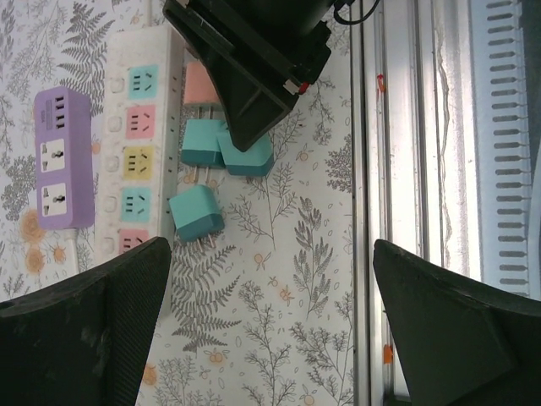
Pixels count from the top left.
Range to the white power strip seen at [144, 72]?
The depth is 33.8 centimetres.
Which way is the purple power strip seen at [64, 183] from the gripper, left or right?
Left, judging by the image.
Is the teal plug seen at [196, 211] within a radius of 40 centimetres around the gripper fingertips? (yes/no)
Yes.
Determine if the end effector, advanced 30 centimetres along its pointing direction, would still be short of the purple power strip seen at [64, 183]. (yes/no)
No.
